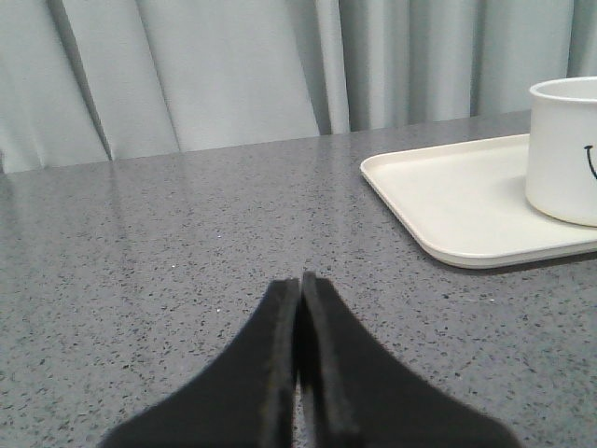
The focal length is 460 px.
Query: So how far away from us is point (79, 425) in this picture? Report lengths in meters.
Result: ~0.200 meters.
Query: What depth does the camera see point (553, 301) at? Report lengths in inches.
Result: ~9.8 inches.
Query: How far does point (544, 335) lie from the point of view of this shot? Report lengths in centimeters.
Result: ~22.5 centimeters.
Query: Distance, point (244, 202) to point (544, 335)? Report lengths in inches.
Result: ~10.4 inches.
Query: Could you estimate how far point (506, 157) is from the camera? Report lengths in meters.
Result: ~0.456 meters.
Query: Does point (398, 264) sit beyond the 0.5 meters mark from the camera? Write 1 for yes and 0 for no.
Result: 0
